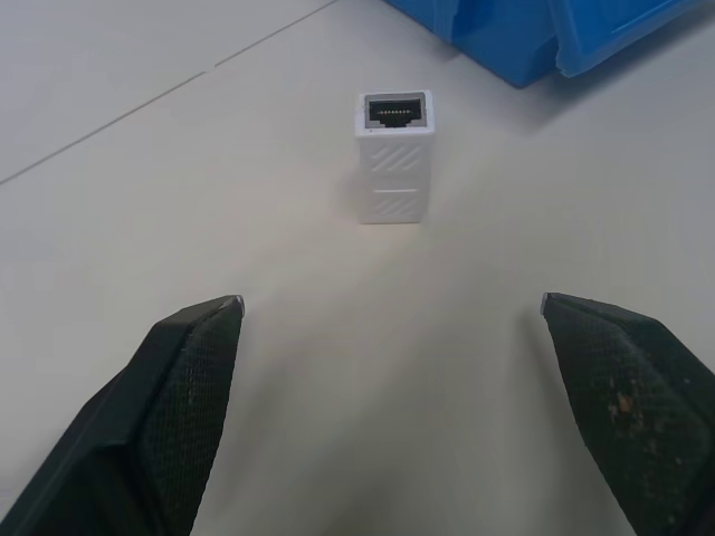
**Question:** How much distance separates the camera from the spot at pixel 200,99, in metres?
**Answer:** The depth is 0.176m.

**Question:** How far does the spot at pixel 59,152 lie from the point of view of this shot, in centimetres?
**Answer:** The camera is 16.6cm from the spot at pixel 59,152.

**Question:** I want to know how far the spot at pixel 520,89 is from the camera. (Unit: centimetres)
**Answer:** About 16.5cm from the camera.

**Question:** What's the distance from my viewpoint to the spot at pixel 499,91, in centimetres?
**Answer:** Somewhere near 16.5cm.

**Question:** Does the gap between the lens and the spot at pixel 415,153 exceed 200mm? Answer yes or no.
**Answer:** No

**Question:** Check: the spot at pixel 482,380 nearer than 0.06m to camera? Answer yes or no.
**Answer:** No

